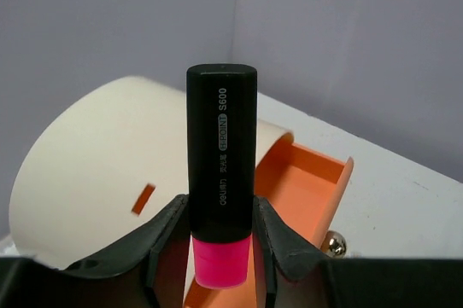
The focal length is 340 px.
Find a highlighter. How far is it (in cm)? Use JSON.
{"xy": [221, 90], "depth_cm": 11.3}
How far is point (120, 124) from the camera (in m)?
0.264
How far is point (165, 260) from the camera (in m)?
0.099
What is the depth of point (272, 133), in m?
0.280
